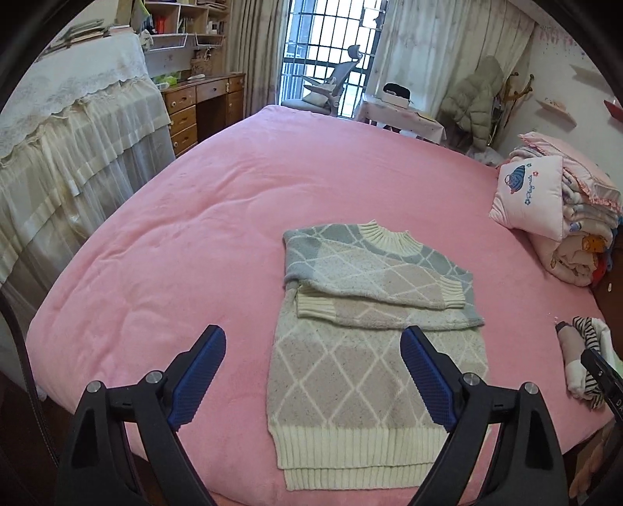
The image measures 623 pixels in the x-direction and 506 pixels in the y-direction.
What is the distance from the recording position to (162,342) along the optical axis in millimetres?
316

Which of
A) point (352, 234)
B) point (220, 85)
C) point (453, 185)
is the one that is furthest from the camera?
point (220, 85)

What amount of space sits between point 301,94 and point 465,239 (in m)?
2.295

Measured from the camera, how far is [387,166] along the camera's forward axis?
34.79 inches

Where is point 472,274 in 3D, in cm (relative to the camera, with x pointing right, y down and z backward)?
(41.5, 2.5, -51.6)

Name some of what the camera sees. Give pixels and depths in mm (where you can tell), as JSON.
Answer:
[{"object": "pink bed", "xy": [195, 241], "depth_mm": 467}, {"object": "small knitted sweater", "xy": [362, 350], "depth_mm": 368}, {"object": "lace-covered cabinet", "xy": [66, 132]}]

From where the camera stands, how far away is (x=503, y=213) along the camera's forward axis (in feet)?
2.519

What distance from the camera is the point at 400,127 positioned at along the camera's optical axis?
1.504m

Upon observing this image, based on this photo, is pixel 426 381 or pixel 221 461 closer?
pixel 426 381

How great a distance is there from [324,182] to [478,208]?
2.253 feet

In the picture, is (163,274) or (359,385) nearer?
(359,385)

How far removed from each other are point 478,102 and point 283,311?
7.285 ft

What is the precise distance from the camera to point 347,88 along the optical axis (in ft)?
6.344

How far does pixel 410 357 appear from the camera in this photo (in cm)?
9.7

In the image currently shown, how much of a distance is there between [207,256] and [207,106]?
6.446 ft

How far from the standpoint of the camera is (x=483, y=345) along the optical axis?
0.387m

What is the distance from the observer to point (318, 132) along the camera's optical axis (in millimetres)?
1033

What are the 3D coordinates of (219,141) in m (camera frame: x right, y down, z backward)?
(-0.357, -0.488, -0.808)
